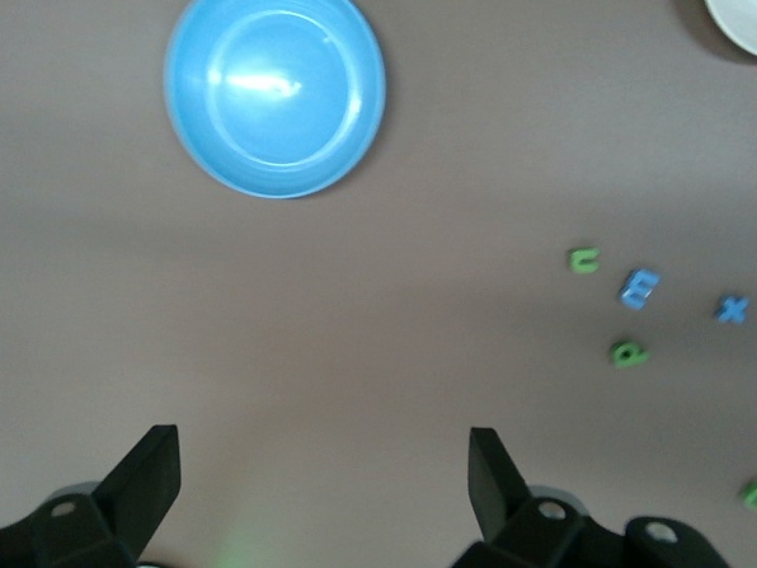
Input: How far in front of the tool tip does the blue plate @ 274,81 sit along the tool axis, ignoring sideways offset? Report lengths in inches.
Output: The blue plate @ 274,81: 12.5 inches.
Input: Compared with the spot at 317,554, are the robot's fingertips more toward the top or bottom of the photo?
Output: The robot's fingertips are closer to the top edge than the spot at 317,554.
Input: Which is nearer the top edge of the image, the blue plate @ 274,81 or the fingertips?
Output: The blue plate @ 274,81 is closer to the top edge than the fingertips.
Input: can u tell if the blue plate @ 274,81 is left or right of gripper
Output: Pretty sure it's left.
